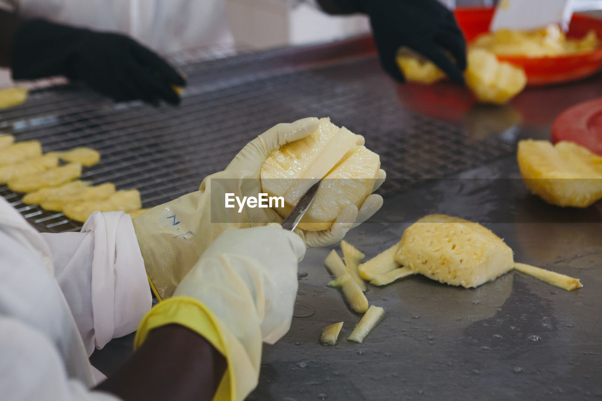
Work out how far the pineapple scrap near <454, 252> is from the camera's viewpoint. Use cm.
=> Approximately 81.0 cm.
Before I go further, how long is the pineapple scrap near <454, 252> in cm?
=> Somewhere around 12.0 cm.
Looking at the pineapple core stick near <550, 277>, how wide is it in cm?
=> I'd say 1.2 cm.
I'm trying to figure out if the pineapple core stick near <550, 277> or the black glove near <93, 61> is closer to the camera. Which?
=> Closer: the pineapple core stick
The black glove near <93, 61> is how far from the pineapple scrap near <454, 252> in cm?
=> Just about 63.3 cm.
